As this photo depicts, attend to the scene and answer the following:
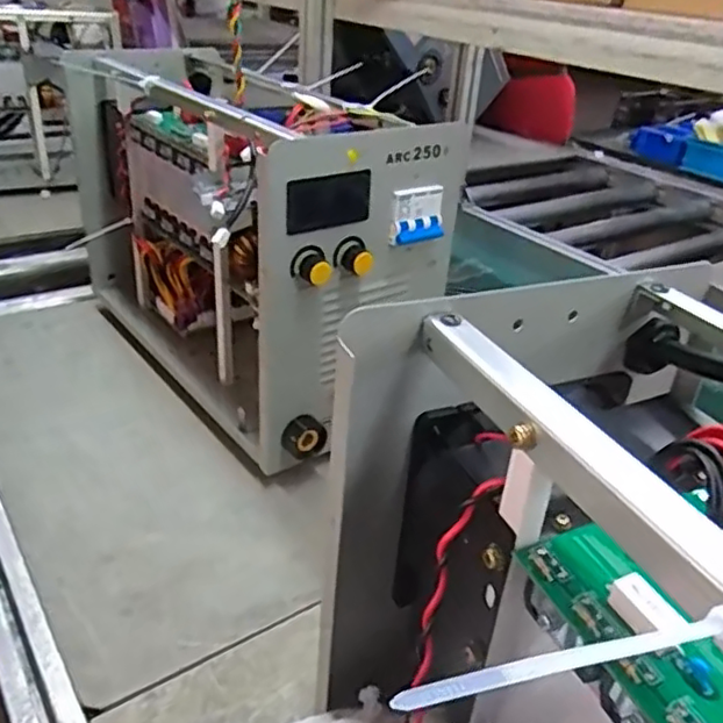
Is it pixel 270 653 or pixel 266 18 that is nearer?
pixel 270 653

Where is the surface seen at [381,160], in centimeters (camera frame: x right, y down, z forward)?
(1.6, -16.1, 56.1)

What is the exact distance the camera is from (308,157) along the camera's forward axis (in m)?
0.516

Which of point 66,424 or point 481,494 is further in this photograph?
point 66,424

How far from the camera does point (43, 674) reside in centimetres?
47.0

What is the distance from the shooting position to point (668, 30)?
0.700m

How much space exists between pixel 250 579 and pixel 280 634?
0.060m

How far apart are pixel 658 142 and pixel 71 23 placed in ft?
4.871

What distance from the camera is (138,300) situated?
2.955 ft

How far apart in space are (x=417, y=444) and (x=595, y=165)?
6.167 feet

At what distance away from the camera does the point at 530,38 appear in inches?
33.33

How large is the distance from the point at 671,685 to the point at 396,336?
0.148 meters

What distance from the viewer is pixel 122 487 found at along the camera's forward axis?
63.6 centimetres

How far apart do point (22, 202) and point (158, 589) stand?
1058mm

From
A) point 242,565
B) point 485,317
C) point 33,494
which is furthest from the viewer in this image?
point 33,494

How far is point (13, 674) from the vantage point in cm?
47.2

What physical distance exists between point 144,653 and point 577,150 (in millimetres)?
1967

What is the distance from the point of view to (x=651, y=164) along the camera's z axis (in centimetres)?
188.4

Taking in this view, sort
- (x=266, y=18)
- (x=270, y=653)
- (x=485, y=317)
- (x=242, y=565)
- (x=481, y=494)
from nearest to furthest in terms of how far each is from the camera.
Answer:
(x=481, y=494) < (x=485, y=317) < (x=270, y=653) < (x=242, y=565) < (x=266, y=18)

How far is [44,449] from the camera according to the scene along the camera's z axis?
26.48 inches

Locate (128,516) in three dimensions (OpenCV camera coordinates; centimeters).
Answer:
(-20.2, 13.4, 60.4)

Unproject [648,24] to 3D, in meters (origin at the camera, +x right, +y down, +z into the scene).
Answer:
(0.292, -0.343, 0.712)

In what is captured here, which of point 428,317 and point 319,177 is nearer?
point 428,317
